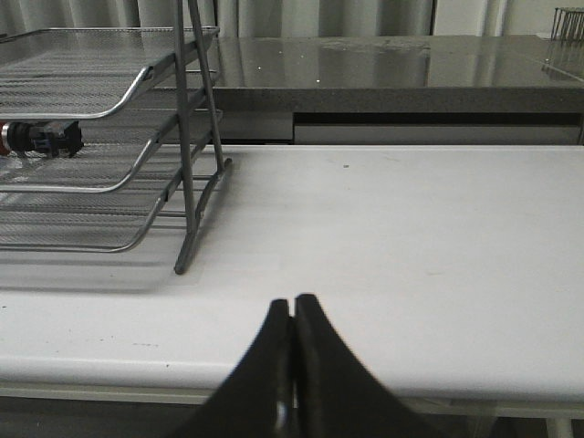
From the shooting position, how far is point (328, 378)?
0.246ft

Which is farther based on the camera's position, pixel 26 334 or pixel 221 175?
pixel 221 175

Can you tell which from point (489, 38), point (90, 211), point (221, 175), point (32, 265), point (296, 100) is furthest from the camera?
point (489, 38)

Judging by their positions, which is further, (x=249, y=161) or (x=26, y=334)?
(x=249, y=161)

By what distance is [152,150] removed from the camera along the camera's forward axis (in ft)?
1.273

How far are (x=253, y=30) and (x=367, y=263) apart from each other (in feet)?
3.126

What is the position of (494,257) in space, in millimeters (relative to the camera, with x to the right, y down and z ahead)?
(205, 49, 453)

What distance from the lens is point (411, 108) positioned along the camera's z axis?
2.282 ft

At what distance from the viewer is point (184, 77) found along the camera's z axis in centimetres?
44.3

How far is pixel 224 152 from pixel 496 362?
0.503 m

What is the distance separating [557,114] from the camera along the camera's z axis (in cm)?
69.6

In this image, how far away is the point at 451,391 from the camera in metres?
0.323

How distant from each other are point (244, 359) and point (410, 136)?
2.258 ft

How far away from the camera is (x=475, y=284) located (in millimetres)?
416

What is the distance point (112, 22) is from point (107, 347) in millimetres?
1146

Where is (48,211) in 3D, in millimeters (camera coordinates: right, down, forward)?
(-277, 3, 522)

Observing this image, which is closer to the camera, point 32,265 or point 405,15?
point 32,265

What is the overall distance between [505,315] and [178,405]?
27.6 cm

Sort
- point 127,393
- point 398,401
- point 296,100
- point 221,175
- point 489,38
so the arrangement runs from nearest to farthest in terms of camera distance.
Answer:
point 398,401, point 127,393, point 221,175, point 296,100, point 489,38

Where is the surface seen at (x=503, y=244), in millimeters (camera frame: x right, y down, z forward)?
(225, 38, 476)

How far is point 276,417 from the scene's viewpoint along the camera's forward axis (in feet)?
0.210

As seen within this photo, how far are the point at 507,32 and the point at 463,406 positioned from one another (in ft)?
3.625

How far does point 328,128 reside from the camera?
0.728 meters
